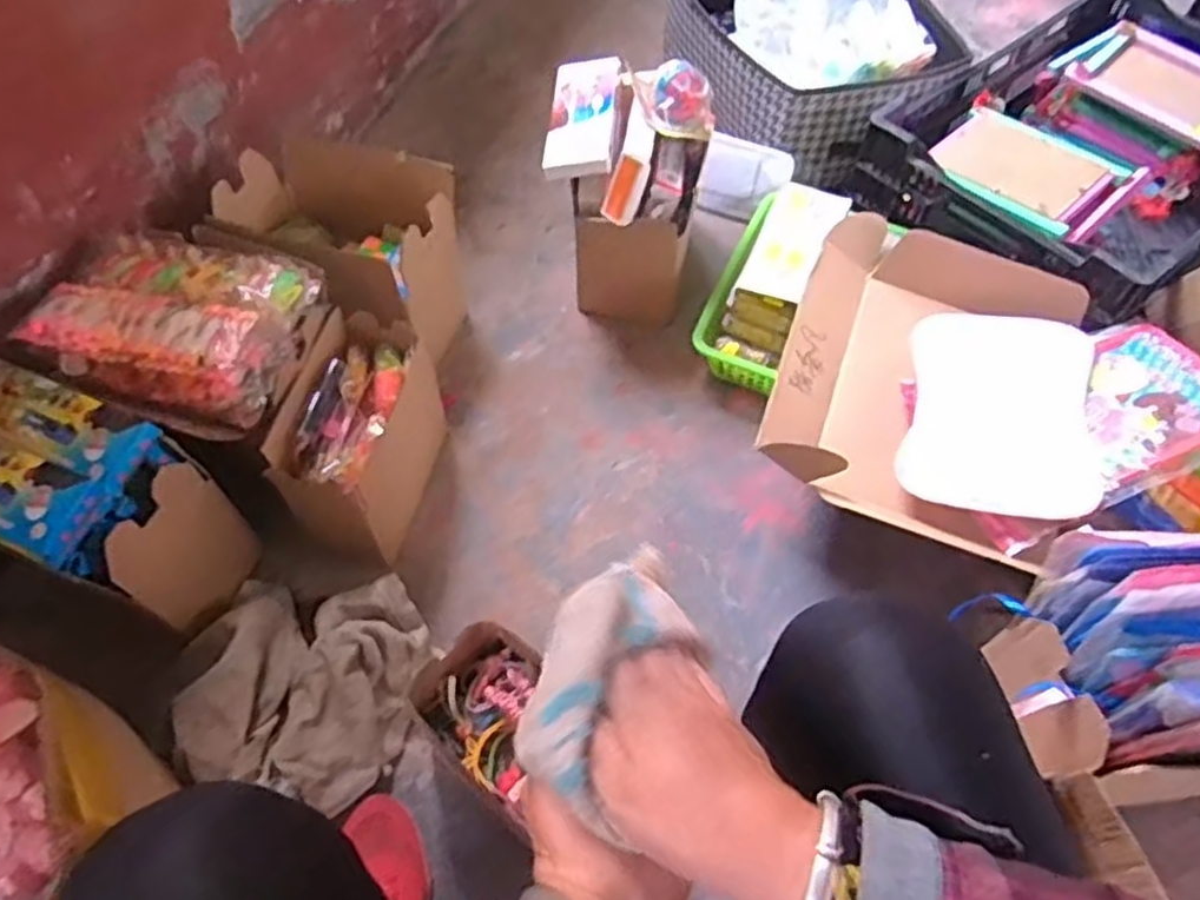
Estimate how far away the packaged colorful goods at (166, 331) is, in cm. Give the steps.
Edges: (47, 293), (293, 375)
Physical size ≈ 25.8 cm
Apparent size = √((293 - 47)² + (375 - 293)²) = 259 px
Focal length ≈ 810 px
Depth = focal length · physical size / apparent size = 810 · 25.8 / 259 = 80.7 cm
